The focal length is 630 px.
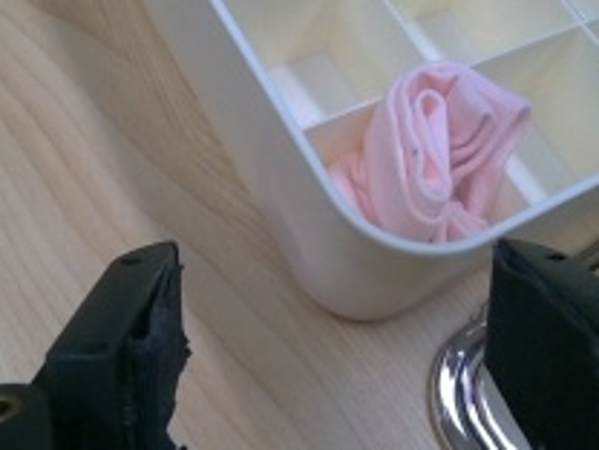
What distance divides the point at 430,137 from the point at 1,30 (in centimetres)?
17.8

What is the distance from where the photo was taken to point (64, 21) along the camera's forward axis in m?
0.255

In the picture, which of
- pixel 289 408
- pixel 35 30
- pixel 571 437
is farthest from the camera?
pixel 35 30

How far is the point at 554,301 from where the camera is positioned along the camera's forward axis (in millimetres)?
82

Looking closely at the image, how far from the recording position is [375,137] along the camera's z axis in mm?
193

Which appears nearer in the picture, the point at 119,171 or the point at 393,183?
the point at 393,183

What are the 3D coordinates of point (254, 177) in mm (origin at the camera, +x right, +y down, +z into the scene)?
(-15, -16, 213)

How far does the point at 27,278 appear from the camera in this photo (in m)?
0.207

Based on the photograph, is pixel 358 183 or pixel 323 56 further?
pixel 323 56

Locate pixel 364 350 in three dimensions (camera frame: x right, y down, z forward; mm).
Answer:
(22, 43, 214)

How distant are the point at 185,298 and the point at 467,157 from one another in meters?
0.104

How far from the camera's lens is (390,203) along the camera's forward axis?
0.615 feet

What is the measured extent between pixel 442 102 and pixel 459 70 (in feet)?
0.043

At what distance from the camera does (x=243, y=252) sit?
0.731 ft

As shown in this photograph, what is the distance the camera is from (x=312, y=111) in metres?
0.249

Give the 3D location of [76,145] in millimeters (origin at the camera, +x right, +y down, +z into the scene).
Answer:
(-83, -29, 231)

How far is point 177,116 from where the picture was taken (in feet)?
0.797

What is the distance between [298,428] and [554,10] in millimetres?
176

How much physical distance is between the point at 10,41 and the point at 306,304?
15.7cm

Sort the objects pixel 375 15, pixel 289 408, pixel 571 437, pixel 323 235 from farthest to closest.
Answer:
1. pixel 375 15
2. pixel 289 408
3. pixel 323 235
4. pixel 571 437

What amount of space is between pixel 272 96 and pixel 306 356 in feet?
0.304

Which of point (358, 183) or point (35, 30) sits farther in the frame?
point (35, 30)

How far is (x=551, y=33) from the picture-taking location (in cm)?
22.3
